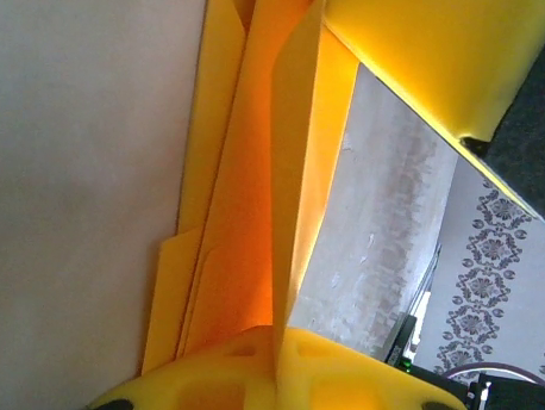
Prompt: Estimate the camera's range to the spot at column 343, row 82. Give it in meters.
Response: 0.102 m.

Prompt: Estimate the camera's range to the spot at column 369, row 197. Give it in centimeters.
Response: Looks like 18.7 cm.

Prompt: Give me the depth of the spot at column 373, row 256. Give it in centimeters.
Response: 22.7 cm, roughly.

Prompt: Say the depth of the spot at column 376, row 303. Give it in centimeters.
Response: Maybe 27.3 cm.

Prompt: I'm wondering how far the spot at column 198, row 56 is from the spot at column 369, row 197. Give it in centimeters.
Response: About 13.2 cm.

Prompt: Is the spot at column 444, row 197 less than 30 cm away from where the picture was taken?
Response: No

